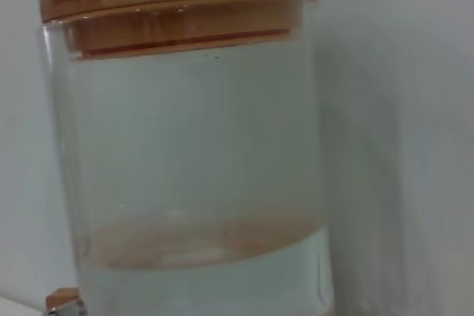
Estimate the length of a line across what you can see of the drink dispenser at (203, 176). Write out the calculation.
Real size ≈ 14.0 cm
Edge pixels: (64, 176), (319, 176)
Apparent size = 319 - 64 = 255 px
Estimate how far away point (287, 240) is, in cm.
34.3
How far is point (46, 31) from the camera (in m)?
0.34
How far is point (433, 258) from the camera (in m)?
0.42
